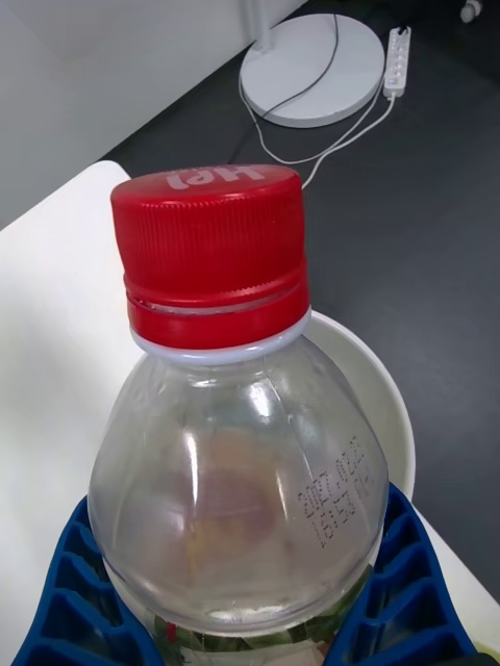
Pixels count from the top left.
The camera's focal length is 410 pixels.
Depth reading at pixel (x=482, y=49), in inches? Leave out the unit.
63.5
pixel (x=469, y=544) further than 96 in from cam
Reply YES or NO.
NO
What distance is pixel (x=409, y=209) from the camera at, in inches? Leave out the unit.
55.2
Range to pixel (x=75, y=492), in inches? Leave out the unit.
20.4
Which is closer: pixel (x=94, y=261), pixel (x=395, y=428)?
pixel (x=395, y=428)
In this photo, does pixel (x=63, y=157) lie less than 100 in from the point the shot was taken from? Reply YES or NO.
YES
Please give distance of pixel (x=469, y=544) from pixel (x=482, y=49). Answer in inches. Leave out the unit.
71.4
